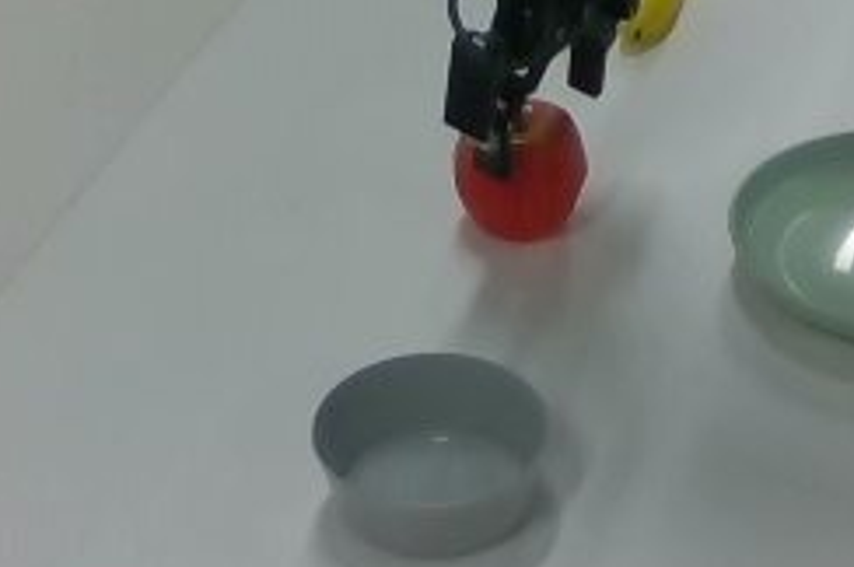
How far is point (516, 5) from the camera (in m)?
1.130
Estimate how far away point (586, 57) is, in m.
1.240
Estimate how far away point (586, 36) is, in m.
1.231
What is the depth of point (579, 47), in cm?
123.8
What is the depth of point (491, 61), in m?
1.120
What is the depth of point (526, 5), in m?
1.127
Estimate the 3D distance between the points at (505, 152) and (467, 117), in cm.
4.2
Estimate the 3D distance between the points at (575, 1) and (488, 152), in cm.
10.7
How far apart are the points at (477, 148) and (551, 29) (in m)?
0.082
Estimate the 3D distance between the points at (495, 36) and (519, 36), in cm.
1.6
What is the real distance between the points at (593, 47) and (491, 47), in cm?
12.8
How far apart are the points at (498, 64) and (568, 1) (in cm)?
4.9
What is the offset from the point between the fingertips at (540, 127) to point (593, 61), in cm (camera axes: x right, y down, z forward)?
3.1, -3.9, 0.5
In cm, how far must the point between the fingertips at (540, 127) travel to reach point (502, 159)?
5.2
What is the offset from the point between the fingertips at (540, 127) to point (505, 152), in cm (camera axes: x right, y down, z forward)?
-2.3, 1.7, -4.5
